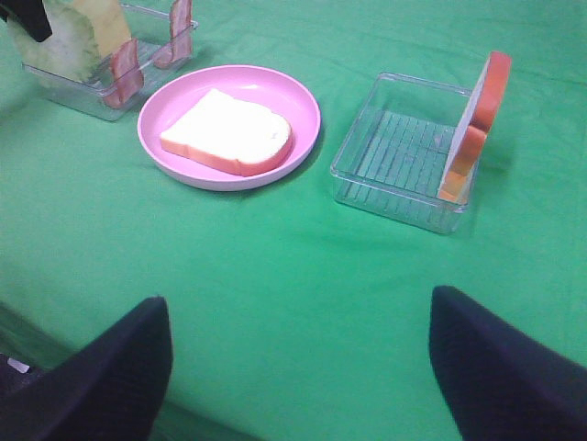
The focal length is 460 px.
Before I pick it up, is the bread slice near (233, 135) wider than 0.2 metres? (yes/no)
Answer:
no
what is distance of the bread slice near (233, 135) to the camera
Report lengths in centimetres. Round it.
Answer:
approx. 50 centimetres
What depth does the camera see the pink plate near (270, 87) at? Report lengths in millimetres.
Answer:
approx. 588 millimetres
